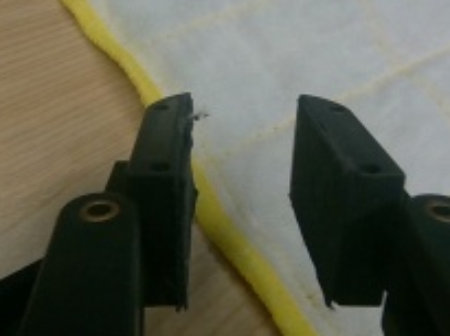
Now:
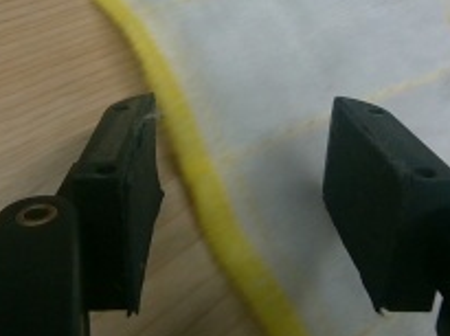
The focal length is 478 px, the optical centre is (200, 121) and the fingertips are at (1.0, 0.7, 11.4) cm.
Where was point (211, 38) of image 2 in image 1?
[191, 65]
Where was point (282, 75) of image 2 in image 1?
[250, 92]
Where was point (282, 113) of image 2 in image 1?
[252, 121]
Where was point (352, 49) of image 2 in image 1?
[303, 68]
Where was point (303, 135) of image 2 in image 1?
[270, 139]
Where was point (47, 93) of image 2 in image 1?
[59, 116]
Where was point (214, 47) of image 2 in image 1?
[193, 72]
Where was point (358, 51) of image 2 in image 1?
[308, 70]
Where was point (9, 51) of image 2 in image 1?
[24, 84]
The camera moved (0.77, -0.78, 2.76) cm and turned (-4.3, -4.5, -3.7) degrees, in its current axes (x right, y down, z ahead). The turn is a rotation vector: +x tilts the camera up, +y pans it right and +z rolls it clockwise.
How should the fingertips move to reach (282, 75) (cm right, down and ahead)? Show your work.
In image 1: (250, 92)
Lens distortion: small
Without the rotation = (250, 92) rotated by (4.3, 4.5, 3.7) degrees = (292, 60)
Disparity in y = 60 - 75 = -15 px
Pixels from centre = 60 - 121 = -61 px
Depth = (focal length * move down - pixels from centre * move ahead) / disparity = (478 * (-0.78) - (-61) * 2.76) / (-15) = (-372.84 - (-168.36)) / (-15) = -204.48 / (-15) = 13.6 cm
Right of the camera = (x - centre x) * depth / focal length = (282 - 200) * 13.6 / 478 = 2.3 cm
Down from the camera = (y - centre y) * depth / focal length = (75 - 121) * 13.6 / 478 = -1.3 cm
Offset = (right, down, depth) - fingertips = (2.3, -1.3, 13.6) - (1.0, 0.7, 11.4) = (1.3, -2.0, 2.2) cm
Between the fingers? no
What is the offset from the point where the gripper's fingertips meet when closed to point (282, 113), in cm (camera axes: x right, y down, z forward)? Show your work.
In image 1: (252, 121)
Lens distortion: small
Without the rotation = (252, 121) rotated by (4.3, 4.5, 3.7) degrees = (292, 89)
Disparity in y = 89 - 113 = -24 px
Pixels from centre = 89 - 121 = -32 px
Depth = (focal length * move down - pixels from centre * move ahead) / disparity = (478 * (-0.78) - (-32) * 2.76) / (-24) = (-372.84 - (-88.32)) / (-24) = -284.52 / (-24) = 11.9 cm
Right of the camera = (x - centre x) * depth / focal length = (282 - 200) * 11.9 / 478 = 2.0 cm
Down from the camera = (y - centre y) * depth / focal length = (113 - 121) * 11.9 / 478 = -0.2 cm
Offset = (right, down, depth) - fingertips = (2.0, -0.2, 11.9) - (1.0, 0.7, 11.4) = (1.0, -0.9, 0.5) cm
Between the fingers? maybe
